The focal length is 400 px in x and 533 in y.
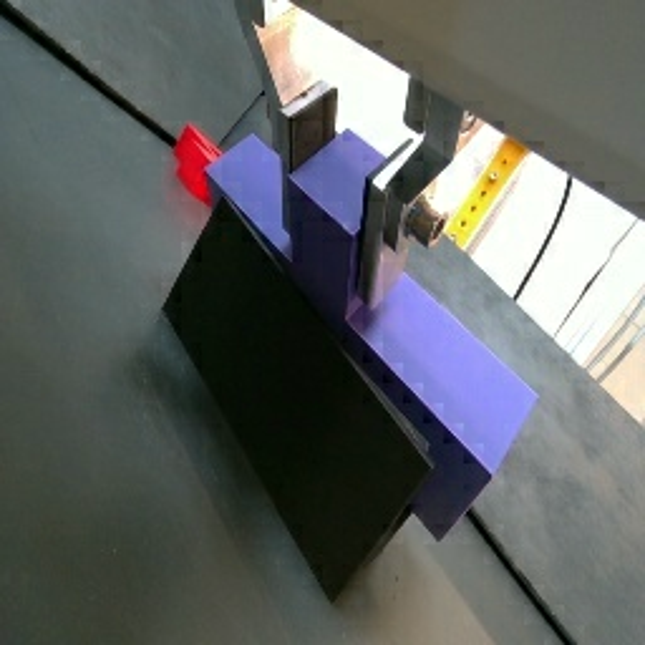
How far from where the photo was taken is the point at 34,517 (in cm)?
8.0

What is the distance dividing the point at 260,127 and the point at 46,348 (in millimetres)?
500

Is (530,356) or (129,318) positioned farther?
(530,356)

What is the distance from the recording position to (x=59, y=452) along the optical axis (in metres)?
0.094

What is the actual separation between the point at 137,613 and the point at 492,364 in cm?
12.4

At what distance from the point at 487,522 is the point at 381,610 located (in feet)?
0.687

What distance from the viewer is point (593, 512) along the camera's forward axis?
1.083 feet

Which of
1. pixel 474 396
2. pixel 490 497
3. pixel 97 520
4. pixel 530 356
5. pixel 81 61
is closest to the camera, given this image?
pixel 97 520

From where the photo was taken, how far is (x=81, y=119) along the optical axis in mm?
280

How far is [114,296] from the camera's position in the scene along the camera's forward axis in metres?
0.159

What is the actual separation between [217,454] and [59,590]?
0.066m

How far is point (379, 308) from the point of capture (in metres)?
0.149

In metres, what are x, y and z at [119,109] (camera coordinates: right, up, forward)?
(-0.194, 0.161, 0.388)

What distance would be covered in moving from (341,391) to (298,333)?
0.078 ft

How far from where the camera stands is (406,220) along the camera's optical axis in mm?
114

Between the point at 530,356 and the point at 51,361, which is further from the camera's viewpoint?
the point at 530,356

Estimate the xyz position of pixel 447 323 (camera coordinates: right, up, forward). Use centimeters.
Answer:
(5.1, 0.0, 15.1)

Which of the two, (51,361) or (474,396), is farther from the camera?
(474,396)

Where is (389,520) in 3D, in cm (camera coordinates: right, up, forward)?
(2.4, -4.7, 12.7)

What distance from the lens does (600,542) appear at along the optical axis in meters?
0.318

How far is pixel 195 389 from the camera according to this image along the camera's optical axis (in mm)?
157

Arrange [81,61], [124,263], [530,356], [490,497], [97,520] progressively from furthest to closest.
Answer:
[530,356], [81,61], [490,497], [124,263], [97,520]

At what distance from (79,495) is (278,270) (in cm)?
8.8
